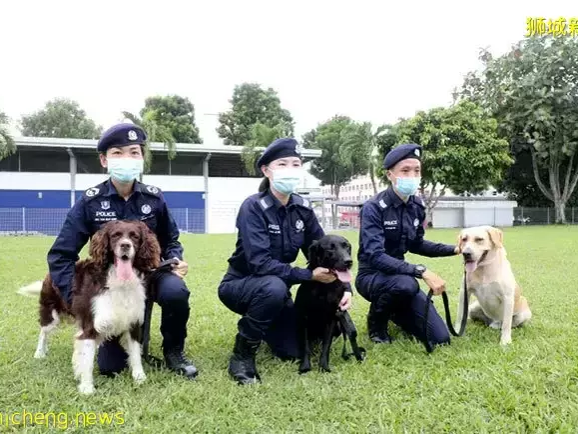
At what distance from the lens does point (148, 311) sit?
12.4ft

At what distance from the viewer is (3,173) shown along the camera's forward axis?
30.8m

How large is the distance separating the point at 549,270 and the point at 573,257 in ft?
9.44

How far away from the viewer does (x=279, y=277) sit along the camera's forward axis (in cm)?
375

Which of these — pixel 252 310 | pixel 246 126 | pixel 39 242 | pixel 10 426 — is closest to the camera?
pixel 10 426

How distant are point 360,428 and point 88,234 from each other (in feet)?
7.94

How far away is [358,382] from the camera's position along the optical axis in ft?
11.3

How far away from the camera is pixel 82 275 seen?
3.58 metres

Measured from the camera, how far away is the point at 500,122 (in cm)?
3224

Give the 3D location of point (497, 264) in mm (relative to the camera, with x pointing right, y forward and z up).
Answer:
(1825, 4380, -414)

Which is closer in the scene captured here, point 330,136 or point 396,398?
point 396,398

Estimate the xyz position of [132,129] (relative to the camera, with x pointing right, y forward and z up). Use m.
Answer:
(-1.19, 3.86, 0.67)

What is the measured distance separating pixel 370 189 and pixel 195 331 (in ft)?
189

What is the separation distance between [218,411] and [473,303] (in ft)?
10.1

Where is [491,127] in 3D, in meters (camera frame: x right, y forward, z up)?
(11.90, 29.41, 5.25)

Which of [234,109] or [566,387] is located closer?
[566,387]

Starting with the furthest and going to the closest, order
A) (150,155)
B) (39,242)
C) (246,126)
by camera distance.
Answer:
1. (246,126)
2. (150,155)
3. (39,242)

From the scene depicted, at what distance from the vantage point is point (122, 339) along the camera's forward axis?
3681mm

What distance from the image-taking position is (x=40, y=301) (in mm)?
4046

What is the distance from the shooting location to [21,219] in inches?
1157

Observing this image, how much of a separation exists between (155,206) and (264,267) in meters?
1.02

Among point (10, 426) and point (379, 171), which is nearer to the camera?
point (10, 426)

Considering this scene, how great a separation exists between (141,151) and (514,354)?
3274mm
